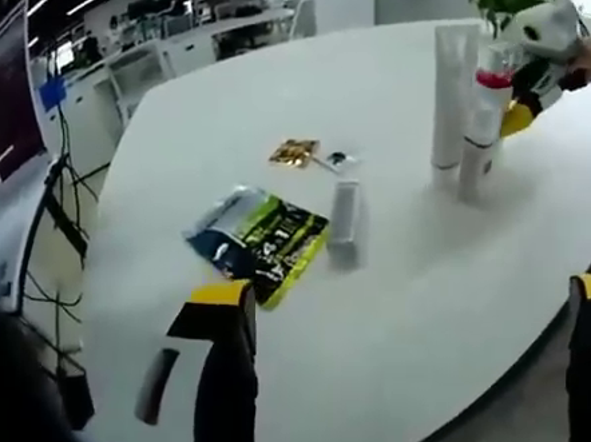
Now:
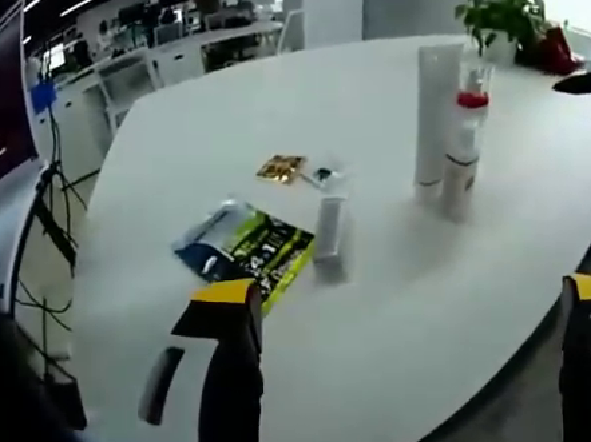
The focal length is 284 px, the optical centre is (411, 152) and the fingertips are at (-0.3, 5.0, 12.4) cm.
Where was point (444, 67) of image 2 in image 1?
[460, 50]
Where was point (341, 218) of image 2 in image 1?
[355, 203]
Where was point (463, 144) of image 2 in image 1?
[481, 127]
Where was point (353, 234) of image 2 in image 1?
[368, 219]
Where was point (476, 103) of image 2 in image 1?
[500, 84]
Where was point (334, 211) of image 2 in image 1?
[349, 196]
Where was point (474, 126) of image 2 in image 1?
[492, 108]
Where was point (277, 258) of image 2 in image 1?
[290, 244]
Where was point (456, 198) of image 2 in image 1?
[474, 181]
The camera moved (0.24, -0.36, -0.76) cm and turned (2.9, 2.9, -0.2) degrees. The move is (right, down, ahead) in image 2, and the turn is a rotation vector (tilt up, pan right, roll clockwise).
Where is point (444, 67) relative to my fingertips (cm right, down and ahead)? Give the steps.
In image 1: (460, 50)
Lens distortion: small
Corrected for the turn = (460, 50) rotated by (-2.9, -2.9, 0.2) degrees = (445, 67)
Parallax in x = 445 - 444 = 1 px, too small to triangulate
Depth by eye ~ 26.8 cm
Right of the camera ~ 3.3 cm
Down from the camera ~ -8.3 cm
From the fingertips = (right, down, depth) - fingertips = (3.3, -8.3, 26.8) - (-0.3, 5.0, 12.4) = (3.6, -13.3, 14.4) cm
Would closing now pinch that exact spot? no
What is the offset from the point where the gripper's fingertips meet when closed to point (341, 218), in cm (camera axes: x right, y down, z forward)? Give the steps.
In image 1: (355, 203)
Lens distortion: small
Corrected for the turn = (355, 203) rotated by (-2.9, -2.9, 0.2) degrees = (339, 218)
Parallax in x = 339 - 341 = -2 px, too small to triangulate
Depth by eye ~ 28.2 cm
Right of the camera ~ -7.3 cm
Down from the camera ~ 6.9 cm
From the fingertips = (right, down, depth) - fingertips = (-7.3, 6.9, 28.2) - (-0.3, 5.0, 12.4) = (-7.0, 1.9, 15.8) cm
Would closing now pinch that exact spot? no
